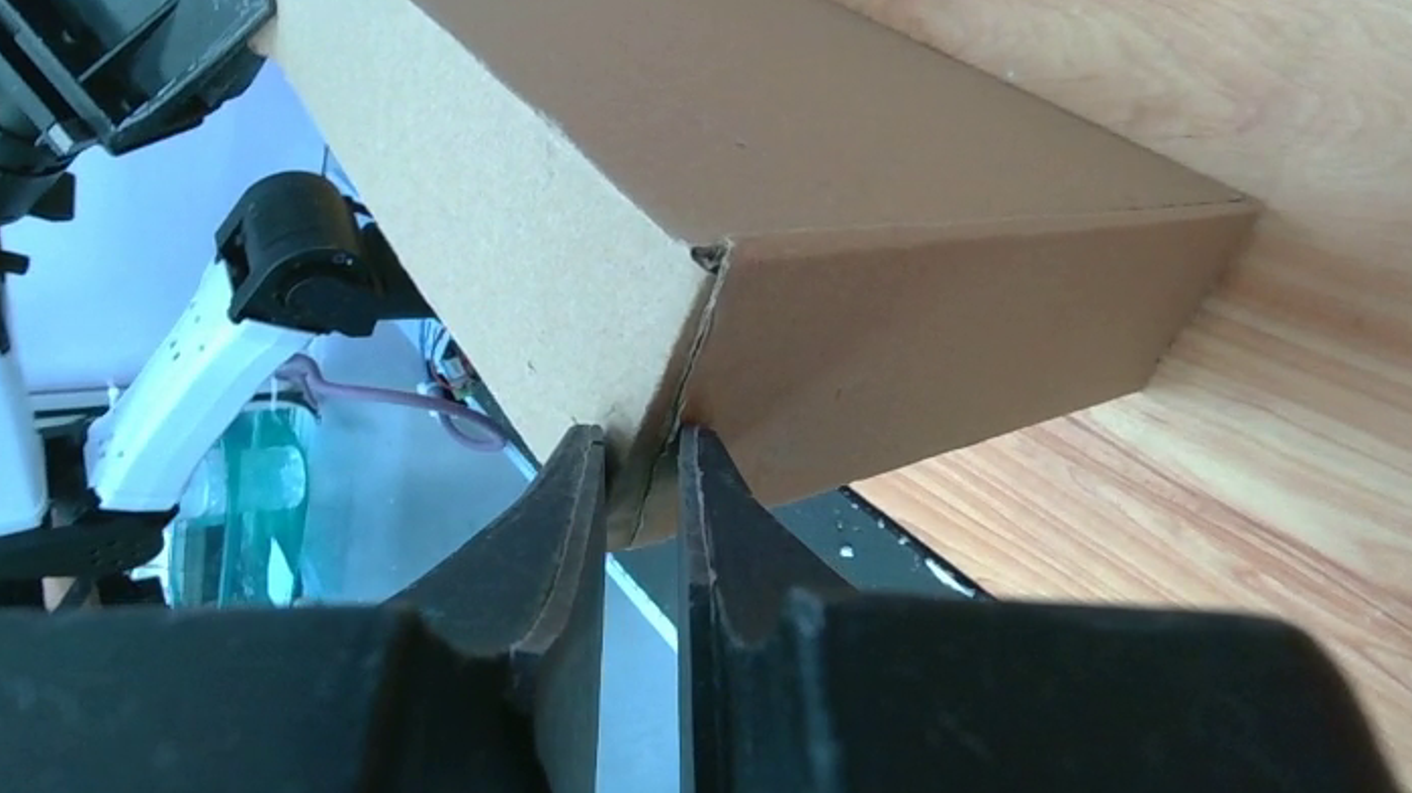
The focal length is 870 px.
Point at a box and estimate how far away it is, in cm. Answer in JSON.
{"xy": [753, 229], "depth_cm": 12.8}
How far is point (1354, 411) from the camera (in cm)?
20.9
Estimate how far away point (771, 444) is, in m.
0.154
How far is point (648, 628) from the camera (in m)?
0.440
